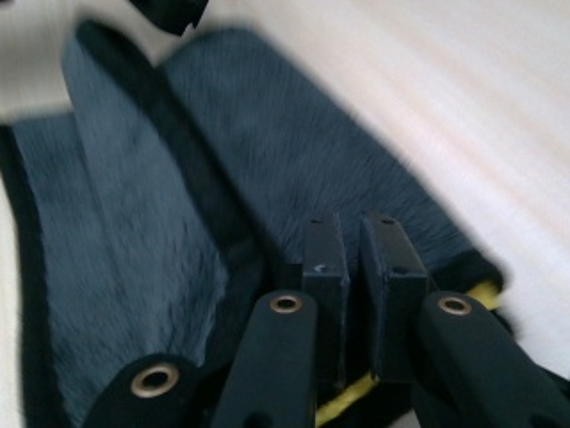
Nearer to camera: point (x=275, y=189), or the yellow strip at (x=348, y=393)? the yellow strip at (x=348, y=393)
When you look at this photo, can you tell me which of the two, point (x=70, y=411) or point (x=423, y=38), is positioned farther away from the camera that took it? point (x=423, y=38)
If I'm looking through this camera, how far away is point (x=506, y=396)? 0.047 meters
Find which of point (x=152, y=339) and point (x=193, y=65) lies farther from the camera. point (x=193, y=65)
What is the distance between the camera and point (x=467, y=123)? 0.174 meters
